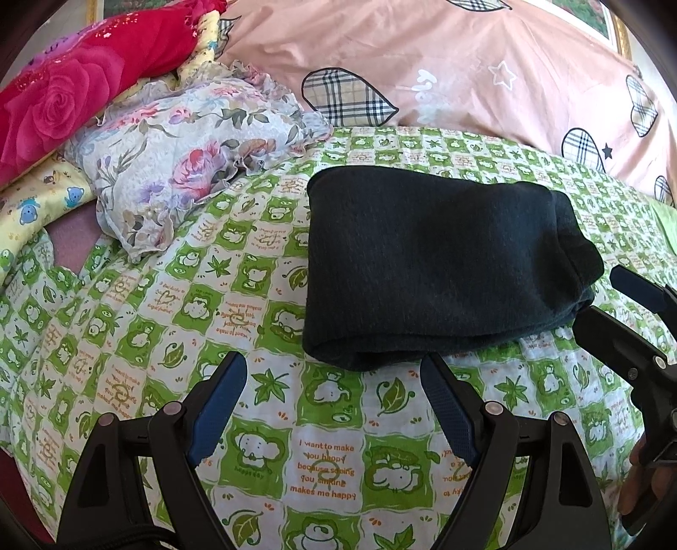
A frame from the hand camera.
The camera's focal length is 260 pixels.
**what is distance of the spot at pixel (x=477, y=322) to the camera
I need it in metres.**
0.122 m

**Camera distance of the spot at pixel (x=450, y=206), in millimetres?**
164 mm

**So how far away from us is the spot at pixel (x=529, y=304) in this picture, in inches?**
5.1 in

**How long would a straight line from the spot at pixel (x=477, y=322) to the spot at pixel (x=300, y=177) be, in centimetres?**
28.4 cm

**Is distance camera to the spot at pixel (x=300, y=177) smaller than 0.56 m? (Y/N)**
Y

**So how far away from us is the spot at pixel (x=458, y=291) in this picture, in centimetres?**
13.0 cm

